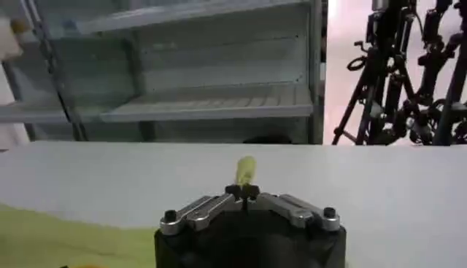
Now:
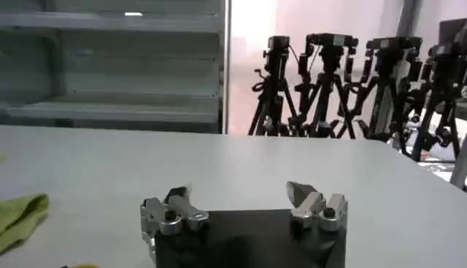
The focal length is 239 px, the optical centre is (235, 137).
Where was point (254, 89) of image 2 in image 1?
[349, 67]
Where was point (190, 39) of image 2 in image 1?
[268, 16]
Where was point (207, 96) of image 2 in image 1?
[291, 81]
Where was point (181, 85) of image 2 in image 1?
[260, 72]
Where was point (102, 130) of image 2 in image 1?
[193, 146]
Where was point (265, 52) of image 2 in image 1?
[372, 16]
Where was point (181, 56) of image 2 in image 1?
[259, 38]
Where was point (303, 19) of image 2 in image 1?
out of view
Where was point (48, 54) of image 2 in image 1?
[128, 56]
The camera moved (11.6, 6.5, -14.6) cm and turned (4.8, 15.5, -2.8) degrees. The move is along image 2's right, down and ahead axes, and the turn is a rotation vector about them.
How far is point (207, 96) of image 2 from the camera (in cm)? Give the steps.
Match in image 1: (291, 81)
Lens distortion: small
With the camera's turn undone = (291, 81) rotated by (-4.8, -15.5, 2.8) degrees = (227, 104)
Disparity in x = 227 − 207 = 20 px
Pixels from centre = 227 − 235 = -8 px
Depth = (focal length × move right − pixels from centre × move ahead) / disparity = (239 × 11.6 − (-8) × (-14.6)) / 20 = (2772.4 − 116.8) / 20 = 2655.6 / 20 = 132.8 cm
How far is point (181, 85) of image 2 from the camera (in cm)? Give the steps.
Match in image 1: (260, 72)
Lens distortion: small
With the camera's turn undone = (260, 72) rotated by (-4.8, -15.5, 2.8) degrees = (198, 93)
Disparity in x = 198 − 181 = 17 px
Pixels from centre = 198 − 235 = -37 px
Depth = (focal length × move right − pixels from centre × move ahead) / disparity = (239 × 11.6 − (-37) × (-14.6)) / 17 = (2772.4 − 540.2) / 17 = 2232.2 / 17 = 131.3 cm
